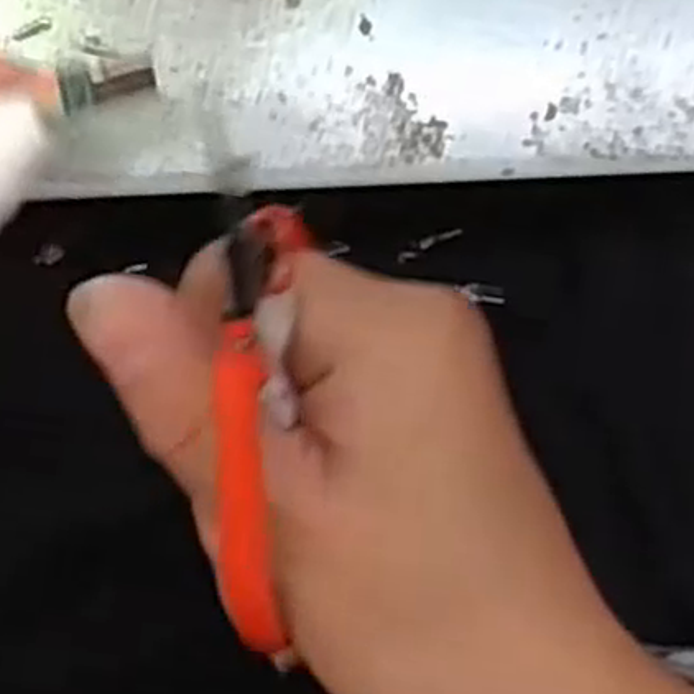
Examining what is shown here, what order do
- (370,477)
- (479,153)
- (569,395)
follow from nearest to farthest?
(370,477), (479,153), (569,395)

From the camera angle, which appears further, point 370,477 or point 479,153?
point 479,153

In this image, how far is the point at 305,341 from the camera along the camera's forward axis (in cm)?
20.7

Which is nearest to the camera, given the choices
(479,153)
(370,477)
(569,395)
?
(370,477)

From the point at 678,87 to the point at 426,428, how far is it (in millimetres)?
90

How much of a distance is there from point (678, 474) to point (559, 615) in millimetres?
250

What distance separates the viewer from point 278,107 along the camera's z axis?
0.235 meters

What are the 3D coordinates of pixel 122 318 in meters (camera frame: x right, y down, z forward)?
(-0.036, -0.005, 0.193)

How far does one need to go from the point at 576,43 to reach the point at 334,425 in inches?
3.66

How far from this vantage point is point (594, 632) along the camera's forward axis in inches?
9.30

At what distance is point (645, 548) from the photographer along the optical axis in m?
0.462

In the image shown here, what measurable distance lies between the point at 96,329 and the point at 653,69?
0.122 meters

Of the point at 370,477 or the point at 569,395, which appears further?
the point at 569,395

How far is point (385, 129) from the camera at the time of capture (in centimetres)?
23.7

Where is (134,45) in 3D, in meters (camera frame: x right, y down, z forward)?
(-0.041, -0.058, 0.231)

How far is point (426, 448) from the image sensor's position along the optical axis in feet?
0.676

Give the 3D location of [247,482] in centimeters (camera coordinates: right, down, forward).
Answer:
(-1.5, 2.0, 19.0)

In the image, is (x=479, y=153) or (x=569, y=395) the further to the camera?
(x=569, y=395)

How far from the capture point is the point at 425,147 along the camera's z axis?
238mm

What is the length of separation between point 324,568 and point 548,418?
278 millimetres

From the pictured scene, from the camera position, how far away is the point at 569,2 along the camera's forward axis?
23.7 centimetres

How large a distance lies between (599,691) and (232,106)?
12.9 centimetres

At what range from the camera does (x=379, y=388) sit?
0.204 metres
